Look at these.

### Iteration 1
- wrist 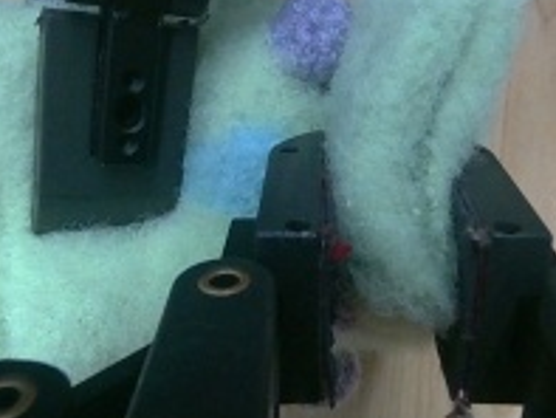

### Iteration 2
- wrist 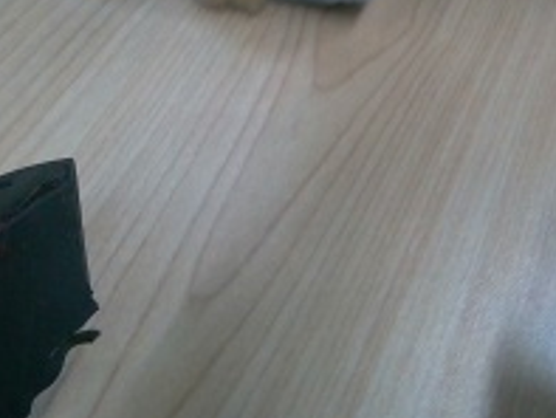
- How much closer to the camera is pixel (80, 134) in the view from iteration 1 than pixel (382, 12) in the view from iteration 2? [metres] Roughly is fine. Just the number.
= 0.07
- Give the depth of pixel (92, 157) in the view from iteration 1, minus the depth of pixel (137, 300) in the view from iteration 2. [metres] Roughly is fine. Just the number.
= -0.03
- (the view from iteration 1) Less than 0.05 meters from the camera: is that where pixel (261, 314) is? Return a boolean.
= false
